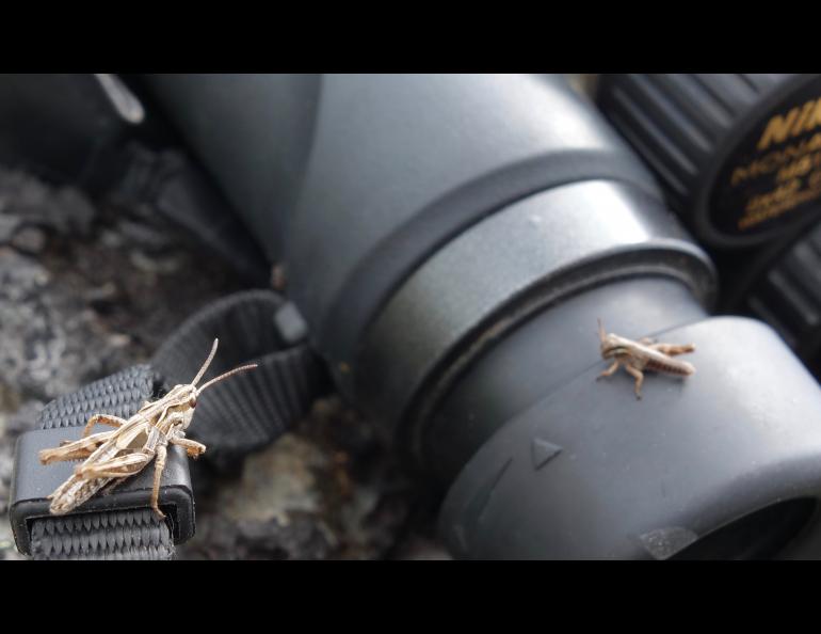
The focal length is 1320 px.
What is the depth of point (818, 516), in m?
0.16
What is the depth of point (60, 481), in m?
0.13
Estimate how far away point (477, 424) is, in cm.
16.8
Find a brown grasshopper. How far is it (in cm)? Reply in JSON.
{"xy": [129, 444], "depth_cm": 12.9}
